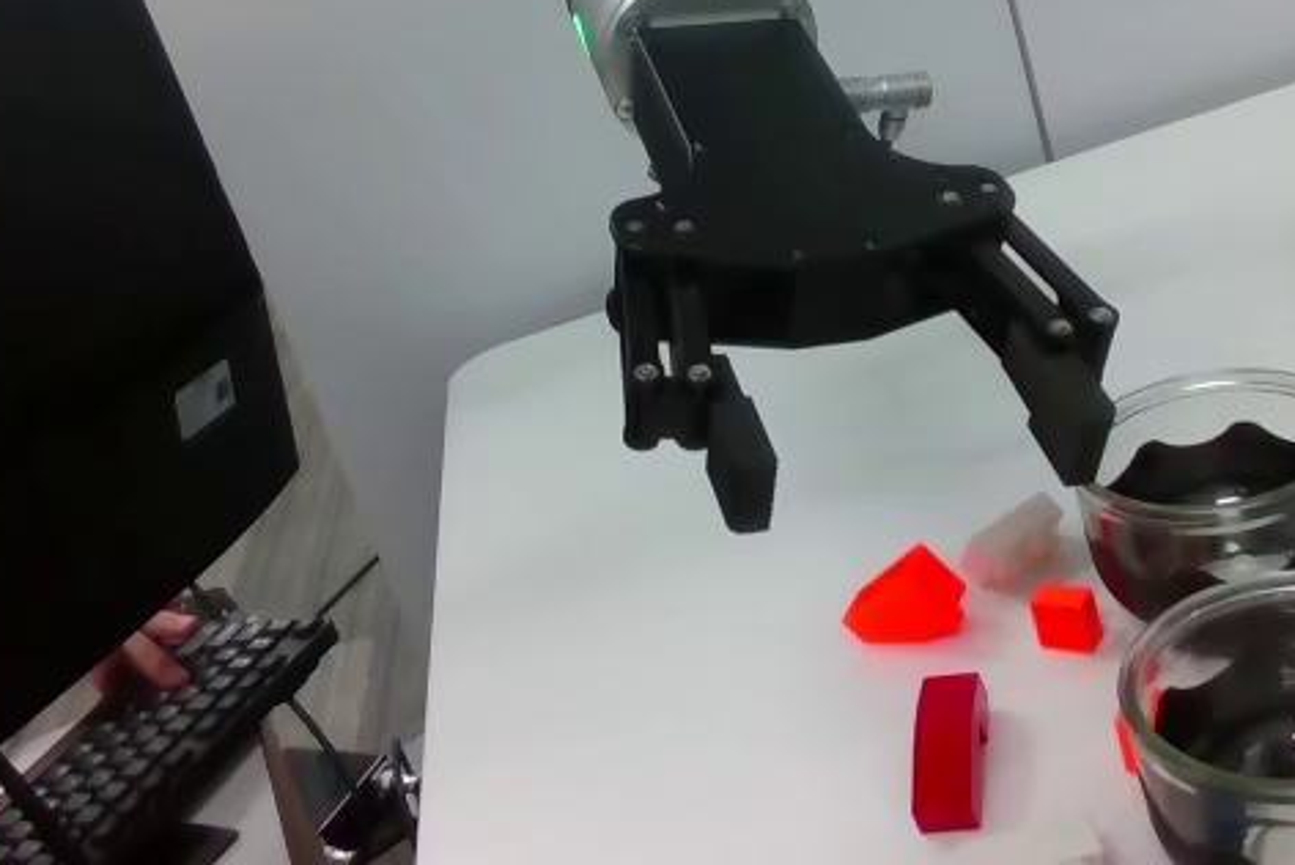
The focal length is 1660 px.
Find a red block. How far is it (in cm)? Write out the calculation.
Position in the image: (909, 591)
Edges: (874, 647), (950, 571)
Span in the image = √((950 - 874)² + (647 - 571)²) = 107 px
Actual span ≈ 3.3 cm
Depth = focal length · actual span / span in the image = 1660 · 3.3 / 107 = 51.2 cm
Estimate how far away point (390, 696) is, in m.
1.870
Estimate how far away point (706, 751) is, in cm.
47.3
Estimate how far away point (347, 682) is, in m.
1.929
